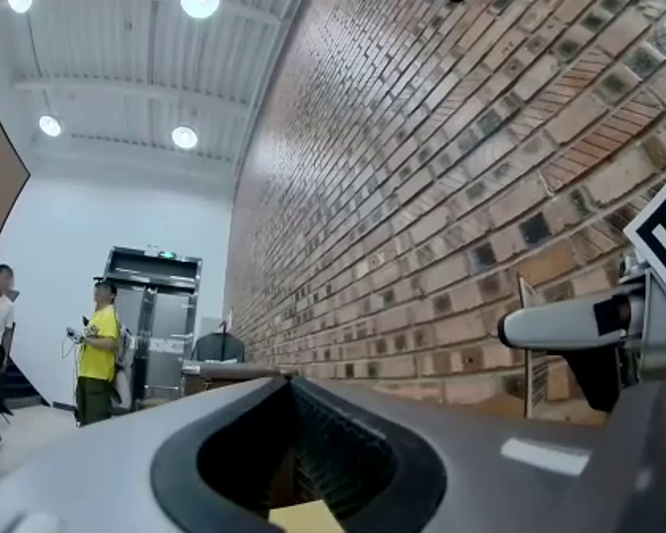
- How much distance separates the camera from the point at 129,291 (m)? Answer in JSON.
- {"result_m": 3.415}
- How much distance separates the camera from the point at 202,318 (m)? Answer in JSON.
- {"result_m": 3.958}
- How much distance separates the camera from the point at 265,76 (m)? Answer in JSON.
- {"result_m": 3.381}
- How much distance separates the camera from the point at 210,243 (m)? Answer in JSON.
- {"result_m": 4.532}
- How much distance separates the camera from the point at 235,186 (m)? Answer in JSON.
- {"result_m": 5.286}
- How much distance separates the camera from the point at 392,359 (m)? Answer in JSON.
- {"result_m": 0.595}
